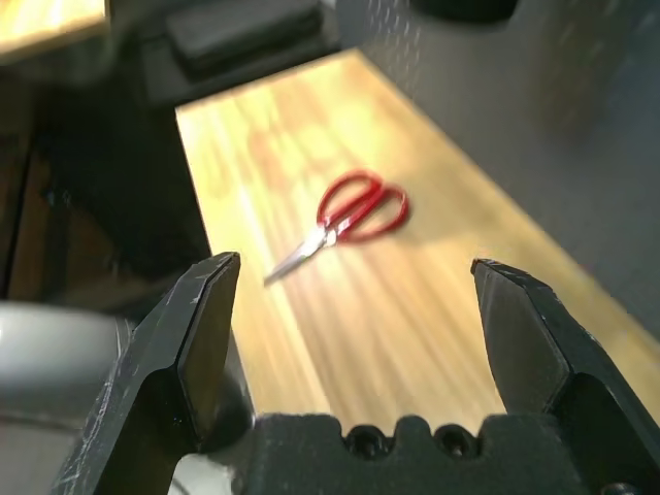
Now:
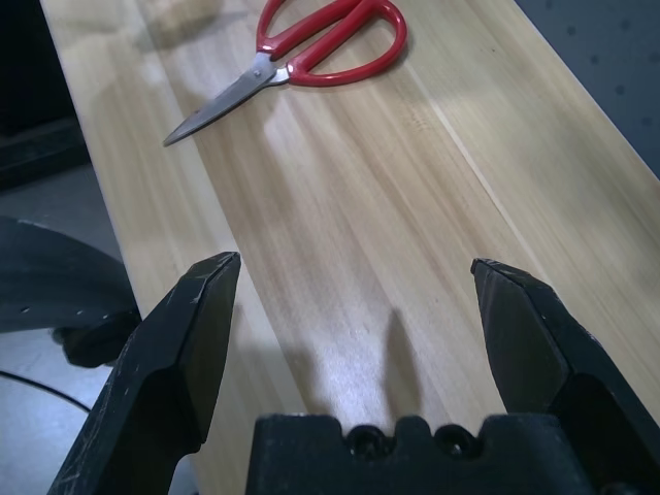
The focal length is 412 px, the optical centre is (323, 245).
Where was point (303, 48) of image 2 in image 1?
[344, 219]
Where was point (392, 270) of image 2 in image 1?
[401, 352]
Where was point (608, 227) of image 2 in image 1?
hidden
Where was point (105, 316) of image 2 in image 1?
[218, 412]
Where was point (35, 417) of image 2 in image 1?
out of view
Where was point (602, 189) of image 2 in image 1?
hidden
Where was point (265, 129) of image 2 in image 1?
[322, 271]
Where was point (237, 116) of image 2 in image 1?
[306, 264]
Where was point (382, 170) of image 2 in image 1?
[395, 290]
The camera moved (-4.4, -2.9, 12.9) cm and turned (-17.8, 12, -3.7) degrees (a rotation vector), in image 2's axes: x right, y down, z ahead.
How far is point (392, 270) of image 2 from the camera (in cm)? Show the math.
Same point in image 1: (401, 352)
Lens distortion: small
Corrected for the turn = (401, 352) rotated by (17.8, -12, 3.7) degrees = (309, 222)
Disparity in x = 309 - 392 = -83 px
Pixels from centre = 309 - 323 = -14 px
Depth = (focal length · move right - pixels from centre · move ahead) / disparity = (412 · (-4.4) - (-14) · 12.9) / (-83) = (-1812.8 - (-180.6)) / (-83) = -1632.2 / (-83) = 19.7 cm
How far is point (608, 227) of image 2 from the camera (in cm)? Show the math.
Same point in image 1: hidden, so can't triangulate
Depth ≈ 21.5 cm
